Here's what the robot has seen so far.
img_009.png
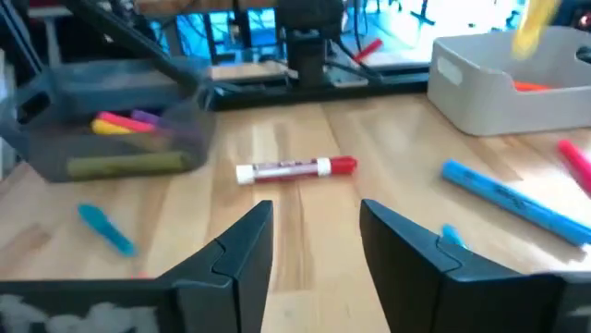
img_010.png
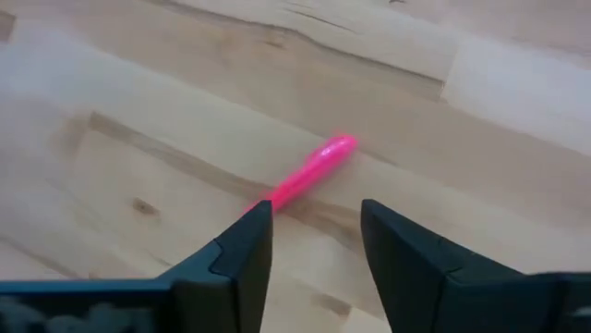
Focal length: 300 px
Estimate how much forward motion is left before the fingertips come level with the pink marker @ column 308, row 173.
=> 7.5 cm or so.
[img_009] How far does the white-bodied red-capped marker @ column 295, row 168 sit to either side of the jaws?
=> I'd say 0.9 cm left.
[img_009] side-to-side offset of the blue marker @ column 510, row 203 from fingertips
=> Roughly 17.5 cm right.
